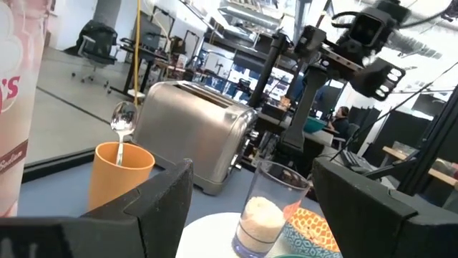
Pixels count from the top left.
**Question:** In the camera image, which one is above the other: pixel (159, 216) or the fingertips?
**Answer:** the fingertips

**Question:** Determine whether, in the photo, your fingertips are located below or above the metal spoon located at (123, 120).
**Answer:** below

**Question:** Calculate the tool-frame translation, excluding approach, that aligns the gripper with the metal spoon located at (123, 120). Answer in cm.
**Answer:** 17.8 to the left, 5.1 down

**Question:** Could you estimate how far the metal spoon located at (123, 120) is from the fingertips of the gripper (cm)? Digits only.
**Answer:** 30.8

